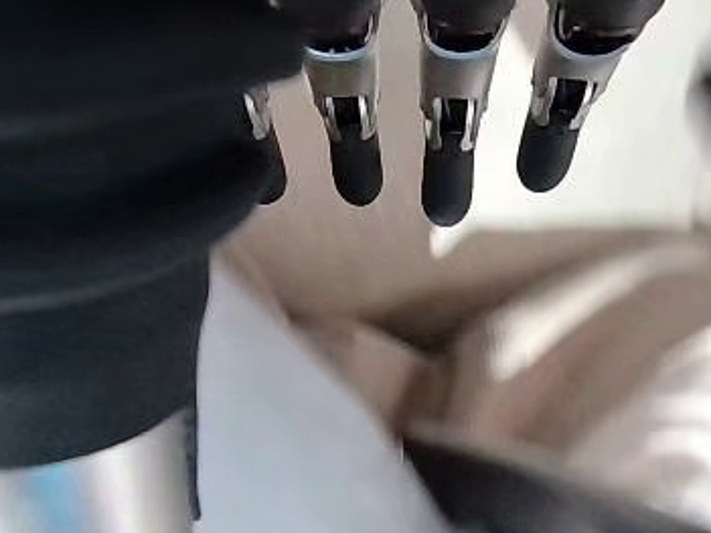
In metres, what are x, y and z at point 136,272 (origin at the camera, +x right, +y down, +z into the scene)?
(-0.023, 0.001, 0.067)

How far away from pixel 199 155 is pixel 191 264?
15 millimetres

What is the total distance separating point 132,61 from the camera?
59mm

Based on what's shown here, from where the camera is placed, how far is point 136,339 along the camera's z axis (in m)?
0.076

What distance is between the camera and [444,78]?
0.160m

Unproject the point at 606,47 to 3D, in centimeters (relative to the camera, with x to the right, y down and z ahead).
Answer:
(4.7, -4.0, 12.6)

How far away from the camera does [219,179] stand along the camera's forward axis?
0.071 metres

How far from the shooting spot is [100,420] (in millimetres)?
78

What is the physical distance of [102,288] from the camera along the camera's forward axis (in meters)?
0.067

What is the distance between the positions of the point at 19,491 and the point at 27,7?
5.8cm

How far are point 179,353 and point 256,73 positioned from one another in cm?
3.8

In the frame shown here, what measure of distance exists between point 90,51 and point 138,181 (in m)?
0.013

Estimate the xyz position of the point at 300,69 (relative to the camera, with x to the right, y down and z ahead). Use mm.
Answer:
(-6, -21, 74)

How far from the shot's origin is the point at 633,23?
113 mm

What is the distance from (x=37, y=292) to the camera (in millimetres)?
63

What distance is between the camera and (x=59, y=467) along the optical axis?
0.260 ft
